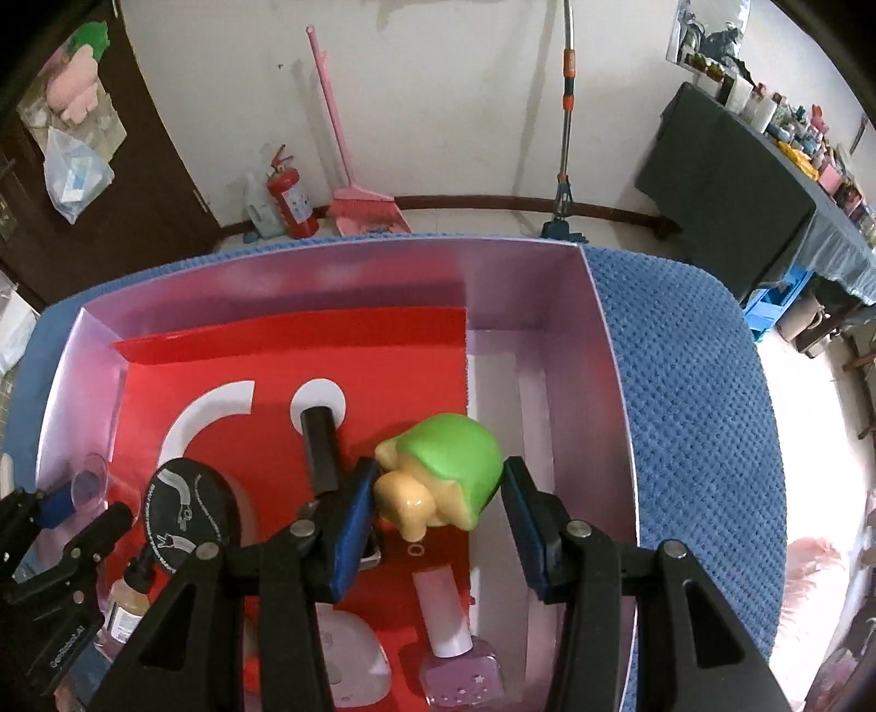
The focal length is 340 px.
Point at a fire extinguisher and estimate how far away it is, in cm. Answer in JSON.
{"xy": [284, 186], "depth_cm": 95.4}
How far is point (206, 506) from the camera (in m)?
0.119
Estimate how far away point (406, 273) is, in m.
0.139
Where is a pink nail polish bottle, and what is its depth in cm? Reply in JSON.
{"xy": [464, 663], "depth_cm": 10.1}
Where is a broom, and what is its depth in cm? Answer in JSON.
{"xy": [360, 211], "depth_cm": 110.9}
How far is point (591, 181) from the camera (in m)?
1.047
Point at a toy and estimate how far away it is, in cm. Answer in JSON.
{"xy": [442, 468], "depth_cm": 10.1}
